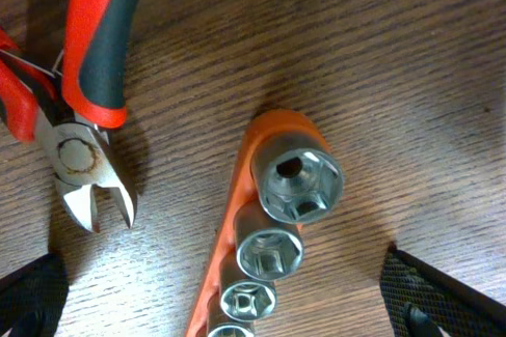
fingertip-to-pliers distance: 58 millimetres
